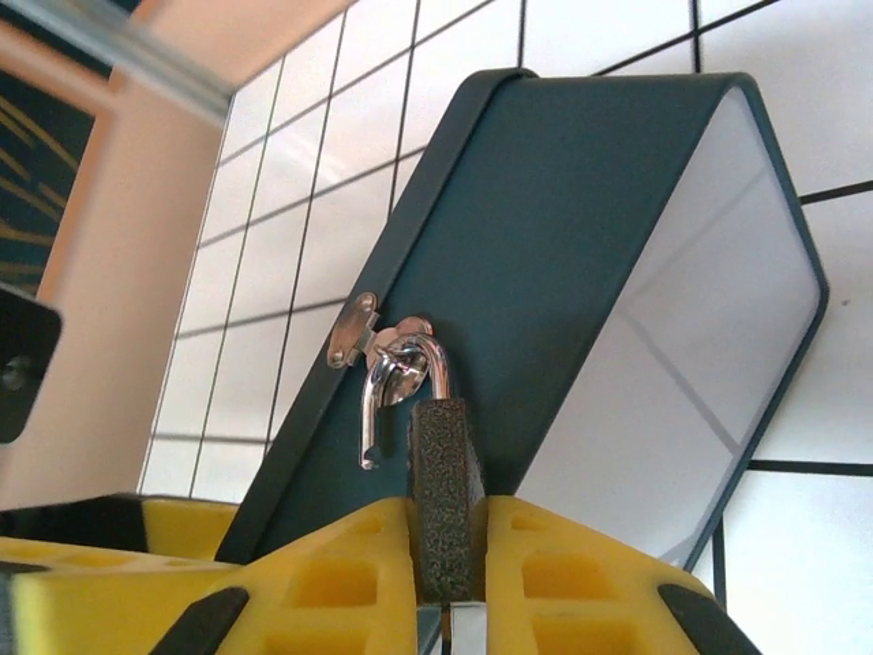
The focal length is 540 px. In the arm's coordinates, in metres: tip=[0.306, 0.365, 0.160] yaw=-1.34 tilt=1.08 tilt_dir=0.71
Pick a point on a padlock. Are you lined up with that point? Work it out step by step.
Padlock: pixel (439, 464)
Going straight down, the gripper lands at: (705, 552)
Gap right in the picture ≈ 0.011 m (measured in the arm's xy plane; from this camera angle, the point appears left of the landing spot)
Gap up in the picture ≈ 0.009 m
Picture right, in the arm's axes = (cos(yaw), sin(yaw)) = (cos(-1.34), sin(-1.34)) = (0.229, -0.973)
Picture up, in the arm's axes = (-sin(yaw), cos(yaw)) = (0.973, 0.229)
Move = gap right · picture right + gap up · picture up = 0.011 · (0.229, -0.973) + 0.009 · (0.973, 0.229) = (0.011, -0.009) m
New position = tip + move = (0.306, 0.365) + (0.011, -0.009) = (0.317, 0.356) m
Length of the move = √(0.011² + (-0.009)²) = 0.014 m
Lined up (within 0.02 m)? 0.014 < 0.02, so yes
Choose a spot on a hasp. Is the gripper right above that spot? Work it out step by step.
Hasp: pixel (352, 332)
Going straight down, the gripper lands at: (705, 552)
Gap right in the picture ≈ -0.035 m
Gap up in the picture ≈ 0.051 m
Picture right, in the arm's axes = (cos(yaw), sin(yaw)) = (cos(-1.34), sin(-1.34)) = (0.229, -0.973)
Picture up, in the arm's axes = (-sin(yaw), cos(yaw)) = (0.973, 0.229)
Move = gap right · picture right + gap up · picture up = -0.035 · (0.229, -0.973) + 0.051 · (0.973, 0.229) = (0.042, 0.046) m
New position = tip + move = (0.306, 0.365) + (0.042, 0.046) = (0.348, 0.411) m
Length of the move = √(0.042² + 0.046²) = 0.062 m
Lined up (within 0.02 m)? 0.062 ≥ 0.02, so no
